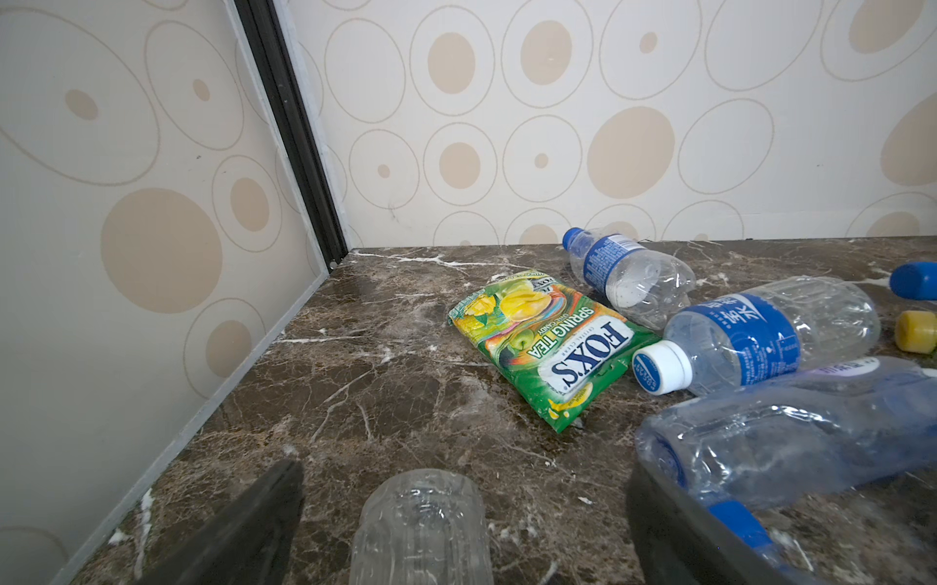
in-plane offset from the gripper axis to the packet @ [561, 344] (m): right: 0.08, then down: 0.06
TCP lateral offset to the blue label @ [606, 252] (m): right: 0.14
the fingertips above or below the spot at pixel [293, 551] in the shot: above
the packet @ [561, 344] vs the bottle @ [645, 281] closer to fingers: packet
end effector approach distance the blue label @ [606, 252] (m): 0.24
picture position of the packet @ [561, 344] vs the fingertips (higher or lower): higher
